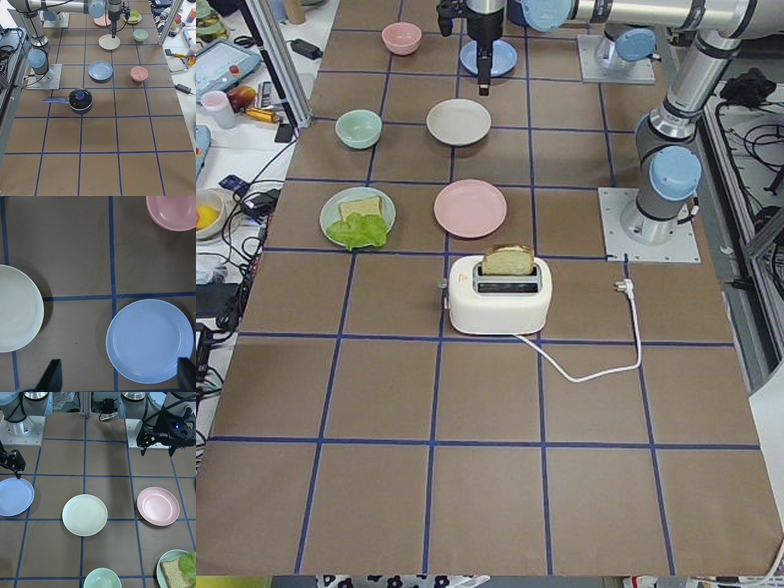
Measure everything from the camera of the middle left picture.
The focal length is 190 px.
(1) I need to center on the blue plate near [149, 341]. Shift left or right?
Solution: Right
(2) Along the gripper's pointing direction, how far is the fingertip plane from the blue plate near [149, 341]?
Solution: 29 cm
